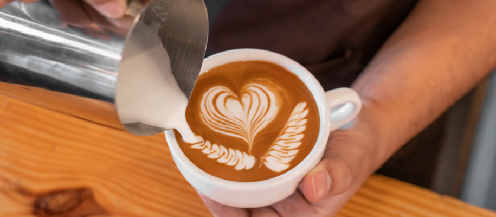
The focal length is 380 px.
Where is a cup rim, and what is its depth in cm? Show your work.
Position in the image: (310, 85)
Edge pixels: (207, 182), (307, 69)
Span in the image = √((307 - 207)² + (182 - 69)²) = 151 px
Physical span ≈ 9.9 cm
Depth = focal length · physical span / span in the image = 380 · 9.9 / 151 = 24.9 cm
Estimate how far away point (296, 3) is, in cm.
31.7
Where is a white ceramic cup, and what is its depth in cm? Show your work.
Position in the image: (289, 177)
Edge pixels: (206, 195), (347, 88)
Span in the image = √((347 - 206)² + (195 - 88)²) = 177 px
Physical span ≈ 11.1 cm
Depth = focal length · physical span / span in the image = 380 · 11.1 / 177 = 23.8 cm
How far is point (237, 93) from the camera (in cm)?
28.1
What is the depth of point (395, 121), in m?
0.325
